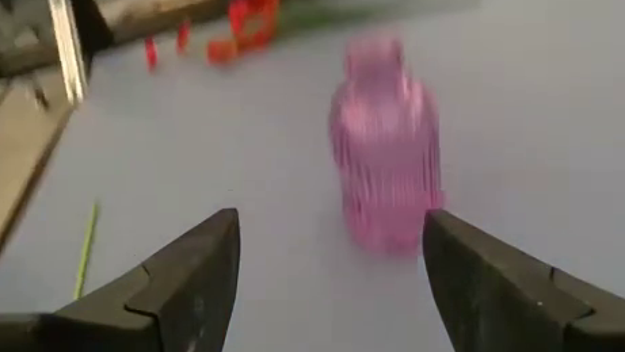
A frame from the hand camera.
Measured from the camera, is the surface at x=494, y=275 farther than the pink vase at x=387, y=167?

nope

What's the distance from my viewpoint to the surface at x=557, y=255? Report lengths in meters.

It's roughly 0.256 m from the lens.

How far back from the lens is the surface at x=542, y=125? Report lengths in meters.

Somewhere near 0.330 m.

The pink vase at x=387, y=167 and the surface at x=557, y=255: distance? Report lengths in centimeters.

That's roughly 11.6 cm.

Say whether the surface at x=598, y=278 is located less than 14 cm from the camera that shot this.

nope

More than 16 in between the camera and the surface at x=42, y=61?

yep

